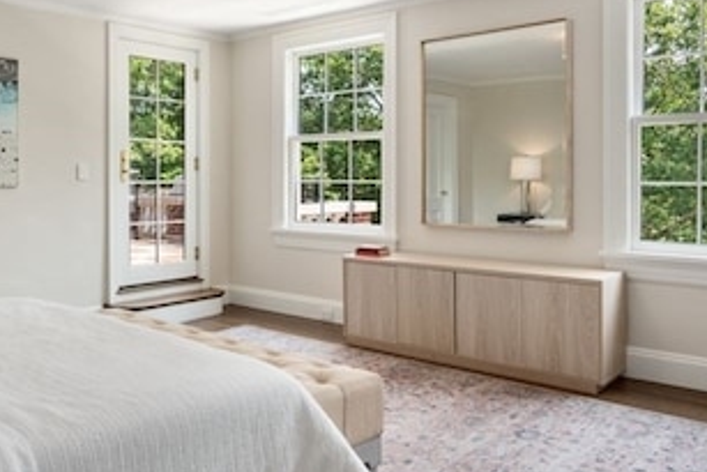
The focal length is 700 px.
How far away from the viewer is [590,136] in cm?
424

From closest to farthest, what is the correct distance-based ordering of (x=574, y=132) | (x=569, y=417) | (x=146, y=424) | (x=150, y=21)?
(x=146, y=424), (x=569, y=417), (x=574, y=132), (x=150, y=21)

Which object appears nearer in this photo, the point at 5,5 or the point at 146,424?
the point at 146,424

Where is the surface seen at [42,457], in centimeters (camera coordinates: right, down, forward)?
(-67, 47, 150)

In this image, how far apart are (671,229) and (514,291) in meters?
0.96

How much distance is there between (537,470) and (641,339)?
1.58 metres

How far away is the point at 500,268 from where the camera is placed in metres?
4.26

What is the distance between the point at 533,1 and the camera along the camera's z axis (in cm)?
441

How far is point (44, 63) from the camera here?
4.83 metres

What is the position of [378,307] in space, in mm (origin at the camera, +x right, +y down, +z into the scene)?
(161, 464, 4723)

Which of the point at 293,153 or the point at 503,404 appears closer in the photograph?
the point at 503,404

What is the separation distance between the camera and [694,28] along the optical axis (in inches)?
154

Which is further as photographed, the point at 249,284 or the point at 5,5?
the point at 249,284

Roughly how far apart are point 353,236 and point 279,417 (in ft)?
11.6

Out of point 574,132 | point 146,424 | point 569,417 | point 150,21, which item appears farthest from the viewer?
point 150,21

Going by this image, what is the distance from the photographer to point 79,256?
5157 mm

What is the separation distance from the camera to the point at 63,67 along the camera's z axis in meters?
4.93

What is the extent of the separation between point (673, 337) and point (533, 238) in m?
0.98

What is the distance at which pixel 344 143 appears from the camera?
550cm

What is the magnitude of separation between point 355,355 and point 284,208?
1695mm

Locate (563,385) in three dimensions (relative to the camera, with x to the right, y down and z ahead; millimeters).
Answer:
(1142, 808, 3967)

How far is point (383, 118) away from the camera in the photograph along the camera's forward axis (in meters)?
5.21

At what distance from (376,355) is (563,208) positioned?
1518 millimetres
